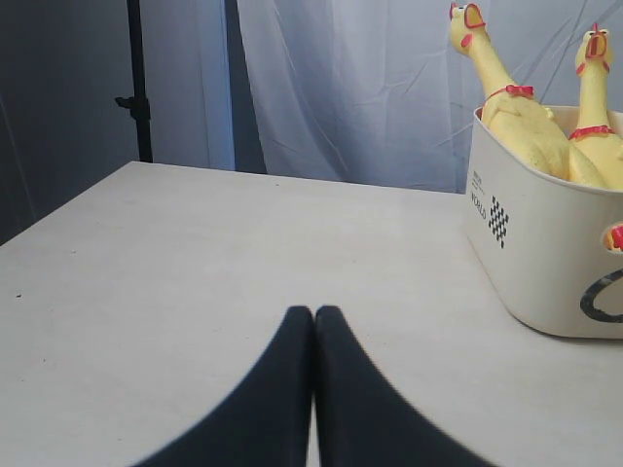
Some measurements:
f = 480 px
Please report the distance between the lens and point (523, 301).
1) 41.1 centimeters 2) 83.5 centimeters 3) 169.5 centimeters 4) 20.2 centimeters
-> 1
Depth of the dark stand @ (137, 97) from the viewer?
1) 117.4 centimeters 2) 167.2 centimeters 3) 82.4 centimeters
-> 3
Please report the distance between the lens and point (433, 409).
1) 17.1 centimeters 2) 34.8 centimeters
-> 2
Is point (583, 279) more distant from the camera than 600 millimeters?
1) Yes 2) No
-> 2
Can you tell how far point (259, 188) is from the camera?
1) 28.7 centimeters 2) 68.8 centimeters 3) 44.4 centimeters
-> 2
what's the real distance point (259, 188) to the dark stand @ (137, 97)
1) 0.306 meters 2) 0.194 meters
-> 1
